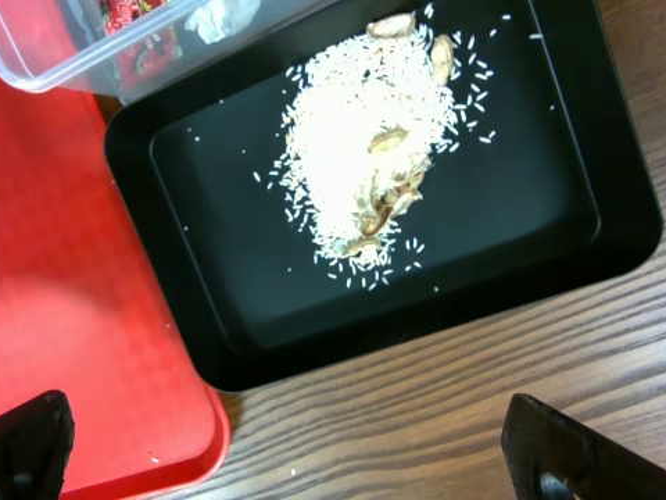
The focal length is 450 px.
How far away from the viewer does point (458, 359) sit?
Around 30.1 cm
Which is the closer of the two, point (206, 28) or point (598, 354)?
Point (206, 28)
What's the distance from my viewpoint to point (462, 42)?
Around 26.7 cm
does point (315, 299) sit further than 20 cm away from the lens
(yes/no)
Yes
